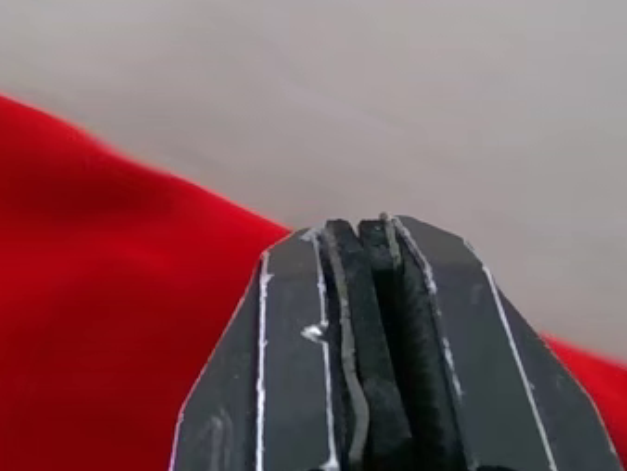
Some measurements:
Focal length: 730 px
Looking from the camera, how much further away is the spot at (204, 130) than the spot at (321, 308)? (in inches) 2.4 inches
Looking from the camera, how much further away is the spot at (173, 184) than the spot at (524, 418)? (in inches) 2.5 inches
How far from the camera would you say the spot at (470, 373) is? (in inches) 2.6 inches
Find the distance between the spot at (362, 431) and the camera. (in inches) 2.4 inches
Checking: how far is the spot at (470, 373) from the spot at (173, 184)? (in inches) 2.9 inches
Say the depth of the spot at (423, 438). (in inches) 2.5 inches
